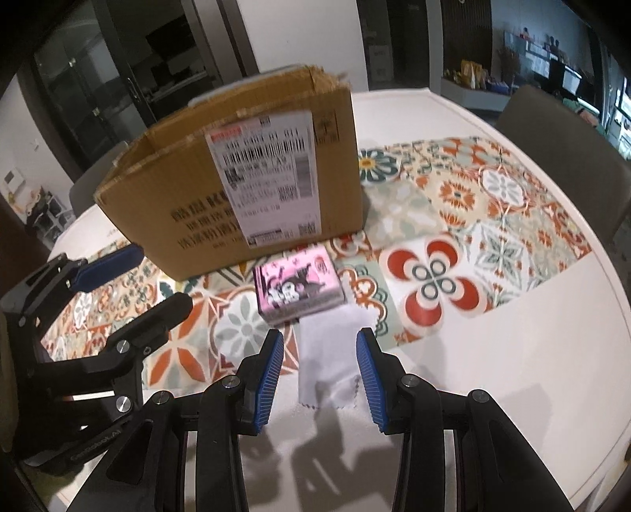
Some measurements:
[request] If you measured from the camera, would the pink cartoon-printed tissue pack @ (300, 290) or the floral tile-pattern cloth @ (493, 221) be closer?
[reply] the pink cartoon-printed tissue pack
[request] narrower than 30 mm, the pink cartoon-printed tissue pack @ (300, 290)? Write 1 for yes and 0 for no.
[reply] 0
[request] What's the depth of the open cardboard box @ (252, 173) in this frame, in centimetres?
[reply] around 16.5 cm
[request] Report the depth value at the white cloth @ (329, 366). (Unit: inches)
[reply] around 7.2 in
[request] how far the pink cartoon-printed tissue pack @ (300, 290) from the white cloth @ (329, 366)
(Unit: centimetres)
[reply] around 6.6 cm
